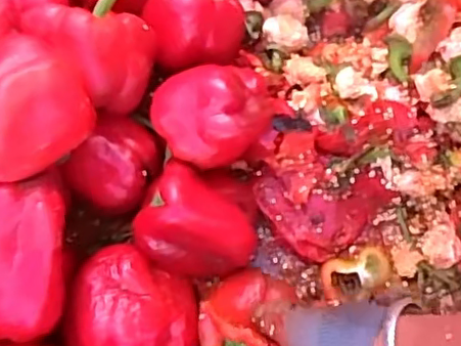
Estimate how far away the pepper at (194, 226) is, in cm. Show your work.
Opposite edges: (151, 187), (246, 264)
Physical size ~ 9.9 cm
Apparent size = sqrt((246 - 151)**2 + (264 - 187)**2) = 122 px
Focal length ~ 620 px
Depth = focal length * physical size / apparent size = 620 * 9.9 / 122 = 50.3 cm
